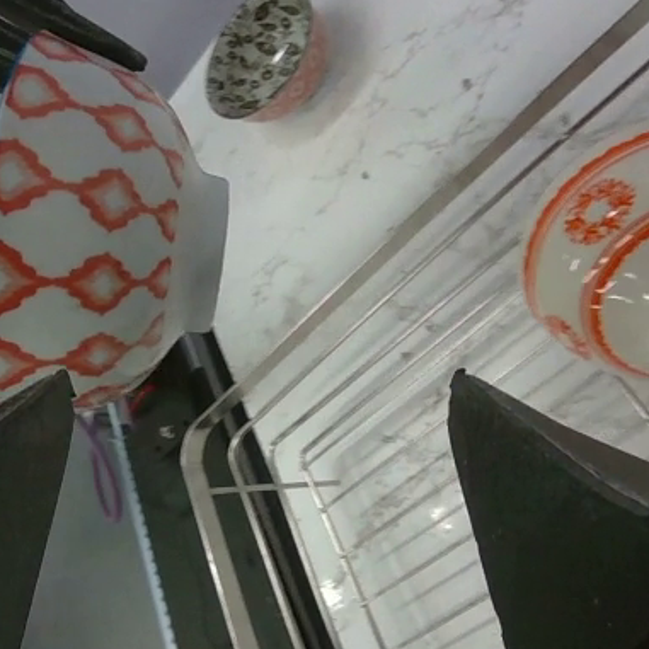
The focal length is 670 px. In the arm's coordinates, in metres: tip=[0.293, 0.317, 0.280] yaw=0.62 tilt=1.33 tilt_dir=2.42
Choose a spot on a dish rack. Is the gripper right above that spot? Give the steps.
Dish rack: pixel (348, 397)
Going straight down, the gripper lands at: (622, 480)
Error right in the image ≈ -0.166 m
Error up in the image ≈ 0.069 m
Image right, in the arm's axes = (cos(yaw), sin(yaw)) = (cos(0.62), sin(0.62)) = (0.814, 0.581)
Image up, in the arm's axes = (-sin(yaw), cos(yaw)) = (-0.581, 0.814)
Move = error right × image right + error up × image up = -0.166 × (0.814, 0.581) + 0.069 × (-0.581, 0.814) = (-0.175, -0.040) m
Target = tip + move = (0.293, 0.317) + (-0.175, -0.040) = (0.118, 0.277) m
Length of the move = √((-0.175)² + (-0.040)²) = 0.180 m
Lined up (within 0.02 m)? 0.180 ≥ 0.02, so no
